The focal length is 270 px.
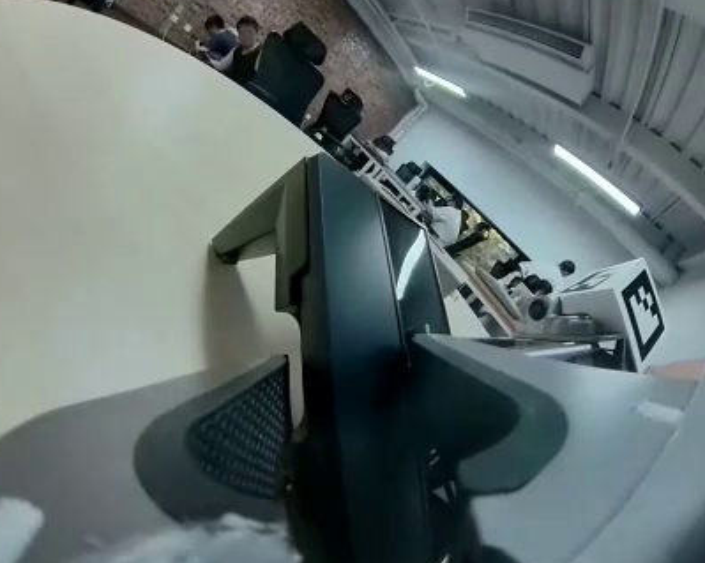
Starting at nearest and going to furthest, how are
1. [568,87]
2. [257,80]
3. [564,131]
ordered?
[257,80] → [568,87] → [564,131]

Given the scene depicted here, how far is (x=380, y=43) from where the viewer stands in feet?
11.59

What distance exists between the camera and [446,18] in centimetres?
234.5

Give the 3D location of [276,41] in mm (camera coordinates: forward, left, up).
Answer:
(1059, 434, 1316)

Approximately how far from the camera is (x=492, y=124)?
3650 millimetres

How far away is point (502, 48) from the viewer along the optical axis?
184.4cm

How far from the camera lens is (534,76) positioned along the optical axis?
6.151 ft

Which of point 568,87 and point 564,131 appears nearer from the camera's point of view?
point 568,87

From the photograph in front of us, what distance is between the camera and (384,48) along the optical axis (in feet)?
12.20

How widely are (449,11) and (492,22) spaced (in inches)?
41.99

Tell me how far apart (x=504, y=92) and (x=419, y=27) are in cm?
168.5

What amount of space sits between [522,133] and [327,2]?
12.562 ft

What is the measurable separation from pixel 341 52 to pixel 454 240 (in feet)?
12.37

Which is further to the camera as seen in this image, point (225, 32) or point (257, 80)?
point (225, 32)

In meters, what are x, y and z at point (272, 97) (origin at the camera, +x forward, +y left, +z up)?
(1.200, 0.450, 0.999)

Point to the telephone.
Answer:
[350, 350]

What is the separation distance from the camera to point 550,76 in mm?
1692

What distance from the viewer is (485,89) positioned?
11.131ft
